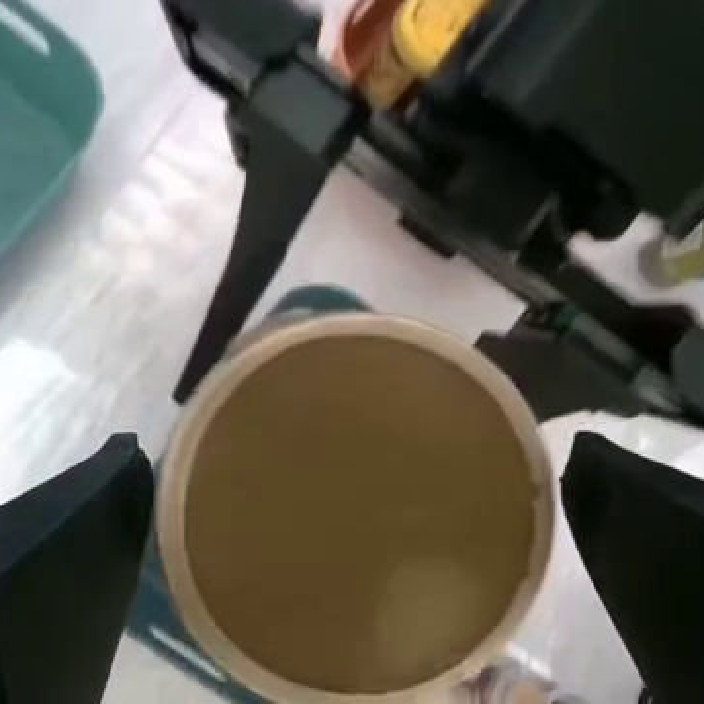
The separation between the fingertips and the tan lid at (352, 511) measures 0.9 cm.
